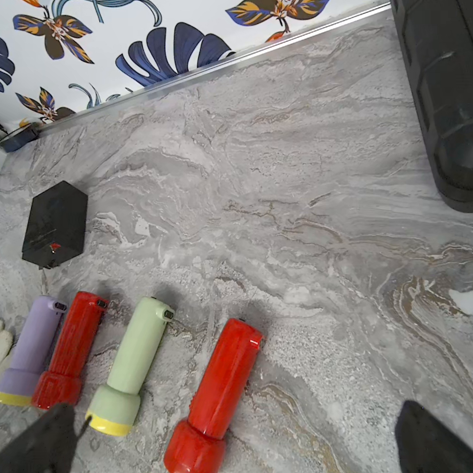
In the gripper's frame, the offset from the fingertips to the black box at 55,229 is 25.2 cm to the left, 10.5 cm down and 33.8 cm forward.
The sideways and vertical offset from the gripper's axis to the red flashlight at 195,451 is 3.5 cm to the left and 16.8 cm down.
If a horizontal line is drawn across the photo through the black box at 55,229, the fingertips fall below it.
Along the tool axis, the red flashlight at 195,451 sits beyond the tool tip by 9.6 cm.
